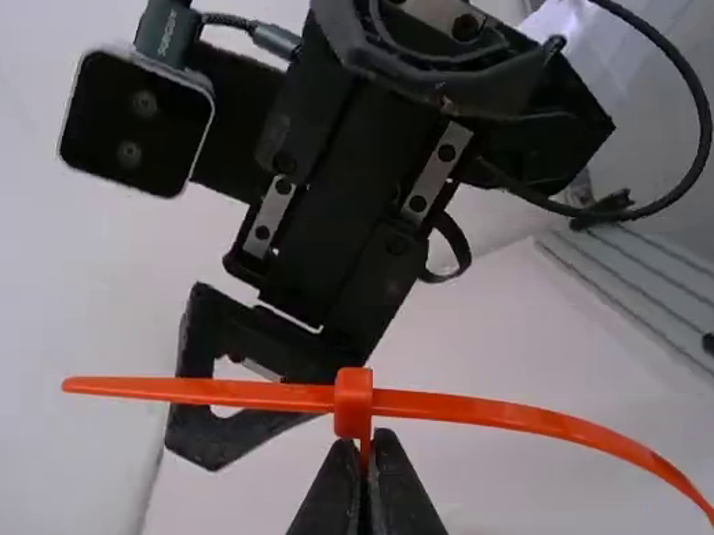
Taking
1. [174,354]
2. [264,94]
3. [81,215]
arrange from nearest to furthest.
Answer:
[264,94] → [81,215] → [174,354]

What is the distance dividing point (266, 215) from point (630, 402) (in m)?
0.52

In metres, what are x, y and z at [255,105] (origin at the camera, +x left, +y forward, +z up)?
(0.035, 0.186, 0.056)

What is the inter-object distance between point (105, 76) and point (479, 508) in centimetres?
49.8

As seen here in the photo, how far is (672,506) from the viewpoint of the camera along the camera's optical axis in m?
0.45

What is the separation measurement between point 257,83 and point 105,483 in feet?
2.12

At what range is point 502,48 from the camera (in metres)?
0.14

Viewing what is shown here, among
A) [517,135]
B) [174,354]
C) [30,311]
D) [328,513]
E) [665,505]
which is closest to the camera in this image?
[328,513]

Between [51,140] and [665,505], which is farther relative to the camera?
[51,140]

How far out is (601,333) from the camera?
2.221ft

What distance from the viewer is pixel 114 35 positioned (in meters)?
0.78

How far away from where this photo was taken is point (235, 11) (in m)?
0.79

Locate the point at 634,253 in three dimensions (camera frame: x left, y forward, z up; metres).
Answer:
(-0.393, 0.752, 0.020)

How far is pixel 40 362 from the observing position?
640 millimetres

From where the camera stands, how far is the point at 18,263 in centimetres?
67.5

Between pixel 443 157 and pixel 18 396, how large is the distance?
59.3 centimetres

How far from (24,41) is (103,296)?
38.6 cm

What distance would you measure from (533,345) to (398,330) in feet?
0.75

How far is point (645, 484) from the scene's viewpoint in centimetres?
47.6

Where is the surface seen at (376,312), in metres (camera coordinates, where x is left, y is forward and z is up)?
(-0.007, 0.190, -0.016)

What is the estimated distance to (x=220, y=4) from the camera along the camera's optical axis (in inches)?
30.92

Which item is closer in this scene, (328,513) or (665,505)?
(328,513)
